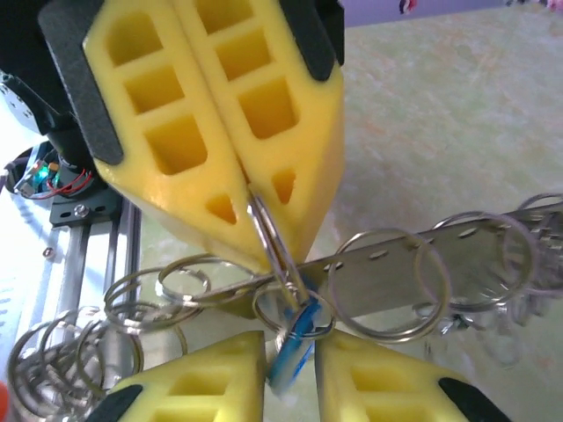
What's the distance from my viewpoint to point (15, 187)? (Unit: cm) Approx. 37.2 cm.
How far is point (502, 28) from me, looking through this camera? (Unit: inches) Approx. 22.4 in.
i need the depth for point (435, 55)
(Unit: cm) Approx. 52.6 cm.
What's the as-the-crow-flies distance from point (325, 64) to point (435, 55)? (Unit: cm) Approx. 55.5 cm.
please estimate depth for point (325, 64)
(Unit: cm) Approx. 6.6 cm.
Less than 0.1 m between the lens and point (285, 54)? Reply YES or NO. YES.
